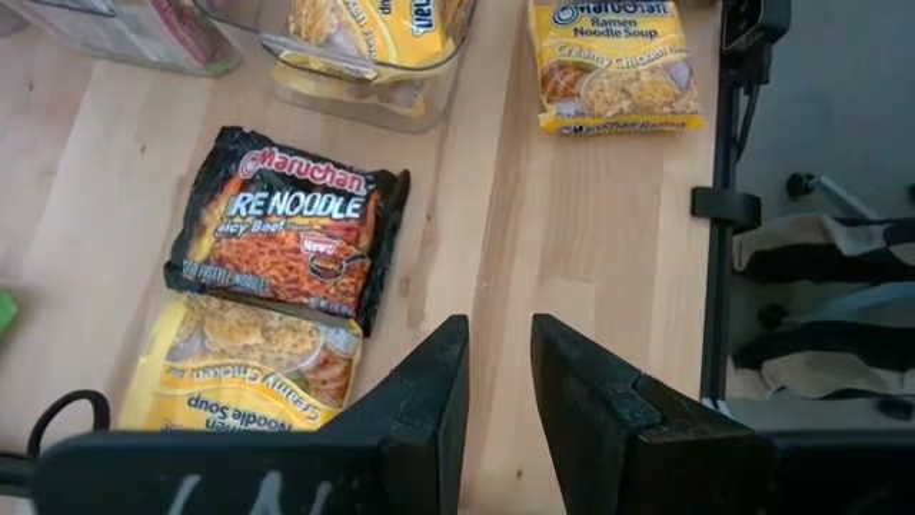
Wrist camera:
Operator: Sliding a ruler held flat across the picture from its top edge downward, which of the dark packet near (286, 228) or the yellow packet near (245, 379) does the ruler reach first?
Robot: The dark packet
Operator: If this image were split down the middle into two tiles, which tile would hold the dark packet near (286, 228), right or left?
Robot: Left
